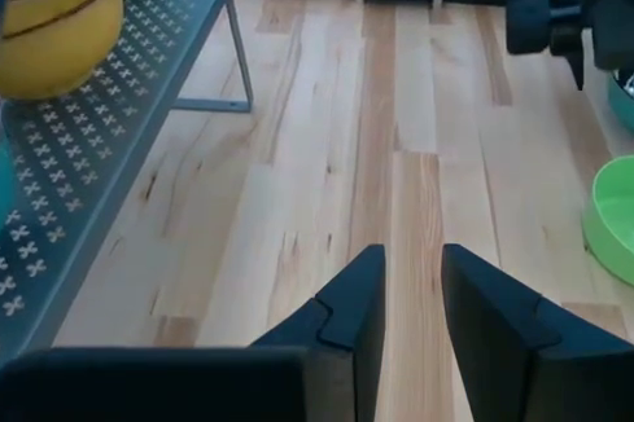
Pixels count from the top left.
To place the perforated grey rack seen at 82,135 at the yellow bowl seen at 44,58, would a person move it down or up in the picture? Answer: Up
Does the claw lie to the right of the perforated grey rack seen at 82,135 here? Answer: Yes
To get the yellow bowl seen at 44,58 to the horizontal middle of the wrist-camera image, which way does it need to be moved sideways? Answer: Right
